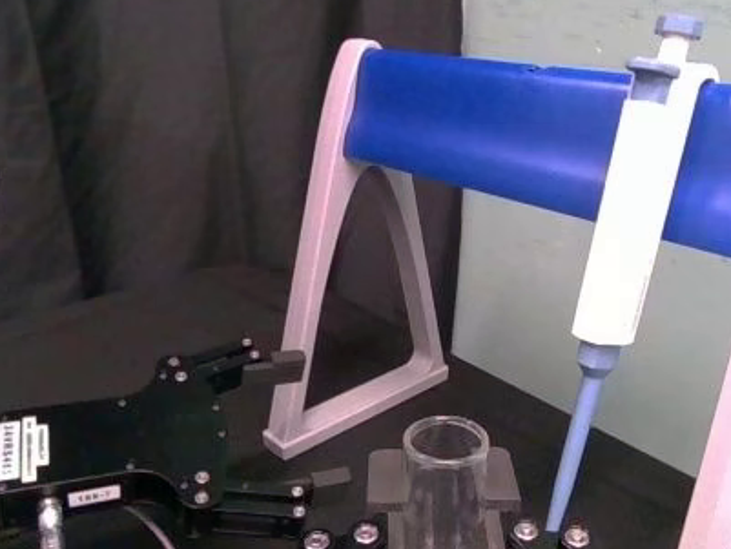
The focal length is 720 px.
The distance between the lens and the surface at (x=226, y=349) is 15.2 inches.
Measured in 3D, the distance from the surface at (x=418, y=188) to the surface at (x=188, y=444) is 25.9 inches.
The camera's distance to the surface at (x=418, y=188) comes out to 37.2 inches.
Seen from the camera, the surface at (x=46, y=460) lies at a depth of 12.2 inches.
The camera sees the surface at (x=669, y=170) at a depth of 11.1 inches.
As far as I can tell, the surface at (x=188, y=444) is 13.2 inches from the camera.
